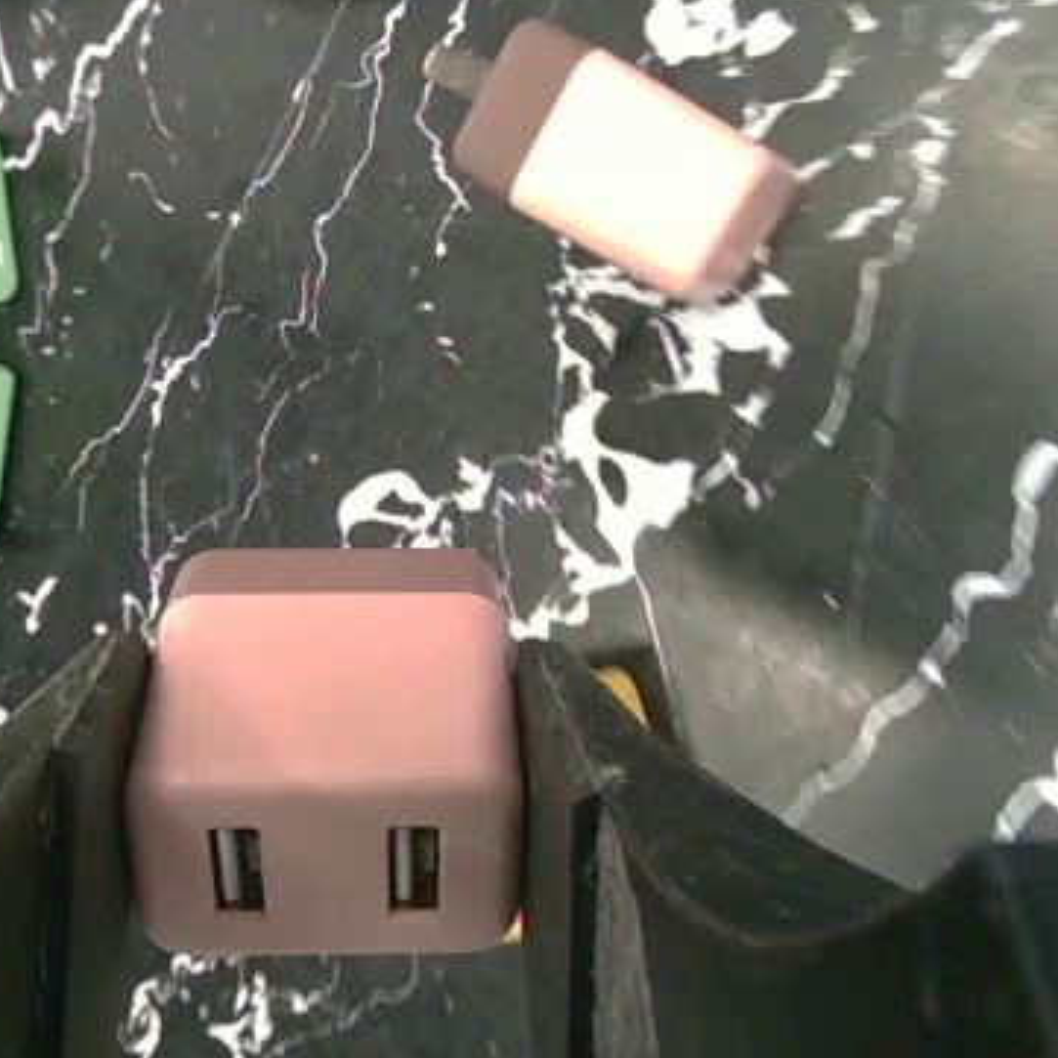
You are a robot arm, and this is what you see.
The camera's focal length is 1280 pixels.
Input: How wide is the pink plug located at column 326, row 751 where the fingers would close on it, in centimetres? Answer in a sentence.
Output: The pink plug located at column 326, row 751 measures 3.8 centimetres across.
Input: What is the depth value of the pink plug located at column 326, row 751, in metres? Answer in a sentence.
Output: In this image, the depth of the pink plug located at column 326, row 751 is roughly 0.125 metres.
